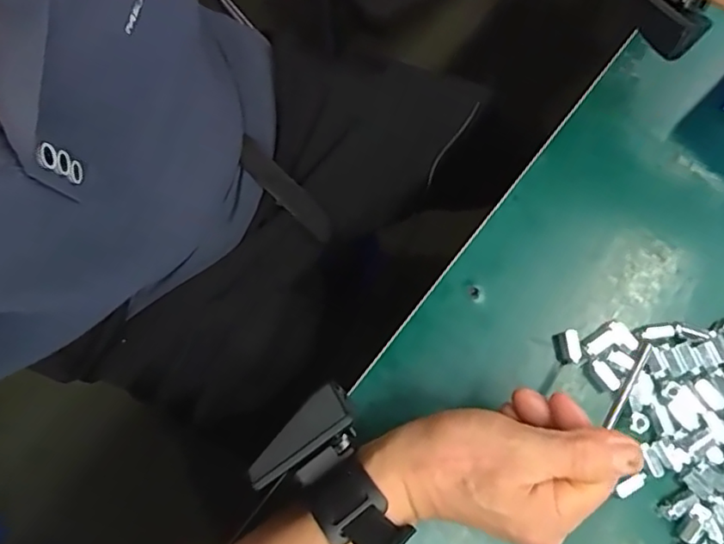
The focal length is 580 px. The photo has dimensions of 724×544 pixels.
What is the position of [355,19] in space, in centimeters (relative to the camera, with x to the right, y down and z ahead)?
(-1.0, -37.3, 86.3)

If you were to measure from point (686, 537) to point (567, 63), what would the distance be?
1.126m

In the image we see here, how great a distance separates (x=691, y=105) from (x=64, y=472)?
92.7 cm

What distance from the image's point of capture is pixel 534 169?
420 millimetres

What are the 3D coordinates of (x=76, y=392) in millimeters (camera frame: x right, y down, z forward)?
(-481, 203, 984)

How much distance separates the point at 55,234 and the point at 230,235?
24.3 centimetres

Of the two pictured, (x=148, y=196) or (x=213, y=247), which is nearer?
(x=148, y=196)

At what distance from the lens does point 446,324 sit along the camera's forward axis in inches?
15.39

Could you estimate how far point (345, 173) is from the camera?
624 millimetres

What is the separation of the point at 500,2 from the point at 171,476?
1.169 metres

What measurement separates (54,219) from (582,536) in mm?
350

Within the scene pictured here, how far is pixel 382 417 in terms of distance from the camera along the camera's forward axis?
0.372 metres

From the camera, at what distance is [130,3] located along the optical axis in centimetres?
28.8

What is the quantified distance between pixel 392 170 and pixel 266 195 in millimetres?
154

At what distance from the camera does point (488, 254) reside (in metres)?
0.400

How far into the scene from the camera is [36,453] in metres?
0.886

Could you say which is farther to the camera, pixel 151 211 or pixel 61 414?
pixel 61 414

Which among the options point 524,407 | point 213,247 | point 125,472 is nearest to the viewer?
point 524,407

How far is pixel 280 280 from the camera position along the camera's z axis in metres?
0.564

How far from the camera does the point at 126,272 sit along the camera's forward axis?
1.237 feet

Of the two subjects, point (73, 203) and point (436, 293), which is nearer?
point (73, 203)

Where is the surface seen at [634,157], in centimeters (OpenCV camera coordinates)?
(20.0, -8.4, 43.0)

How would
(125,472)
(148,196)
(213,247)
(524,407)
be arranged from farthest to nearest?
(125,472) > (213,247) > (148,196) > (524,407)
